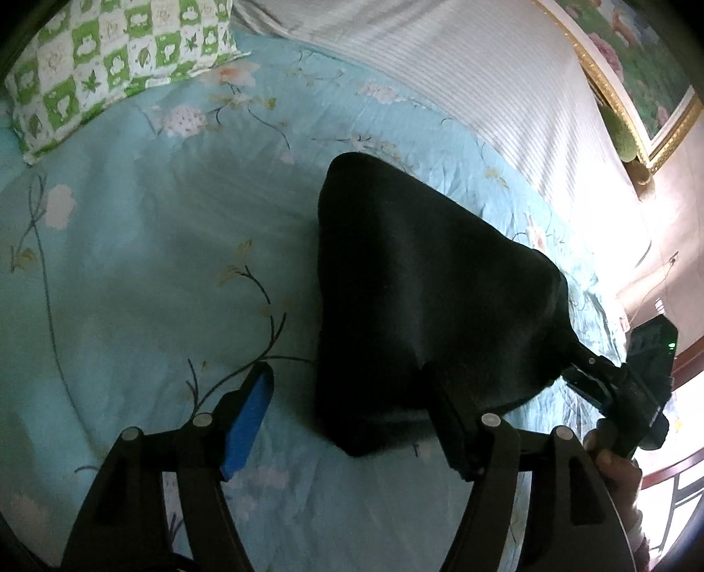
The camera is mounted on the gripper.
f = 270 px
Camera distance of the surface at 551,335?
0.173 metres.
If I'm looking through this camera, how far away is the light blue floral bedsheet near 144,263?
0.121 metres.
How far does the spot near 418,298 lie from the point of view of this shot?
0.128 metres.
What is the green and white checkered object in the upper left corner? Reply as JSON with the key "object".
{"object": "pillow"}
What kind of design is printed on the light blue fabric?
It has a floral design with flowers and thin dark branches.
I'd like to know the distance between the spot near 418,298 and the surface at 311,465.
0.098 metres.
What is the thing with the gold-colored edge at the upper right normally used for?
It is a framed picture, normally hung on a wall as decoration.
